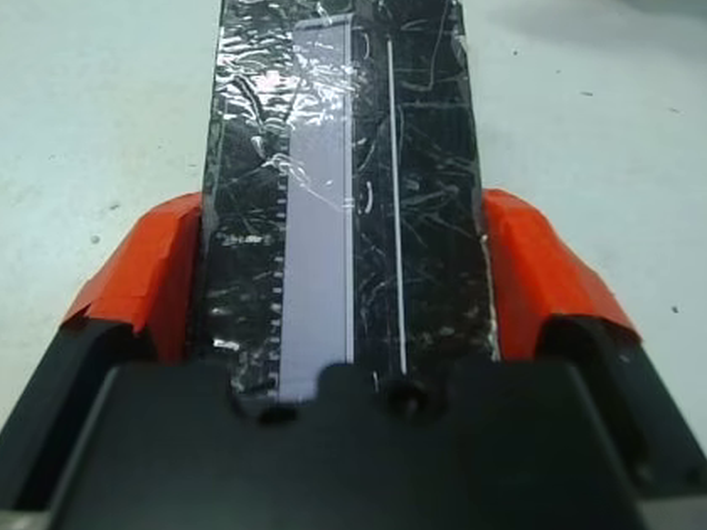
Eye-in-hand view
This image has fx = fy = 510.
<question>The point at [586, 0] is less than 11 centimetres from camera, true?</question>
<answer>nope</answer>
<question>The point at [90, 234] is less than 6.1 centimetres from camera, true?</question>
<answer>nope</answer>
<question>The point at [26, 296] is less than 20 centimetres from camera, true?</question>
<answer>yep</answer>
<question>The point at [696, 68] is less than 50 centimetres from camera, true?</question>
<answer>yep</answer>
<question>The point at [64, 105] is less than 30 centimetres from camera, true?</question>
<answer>yep</answer>
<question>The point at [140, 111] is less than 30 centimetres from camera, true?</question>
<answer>yep</answer>
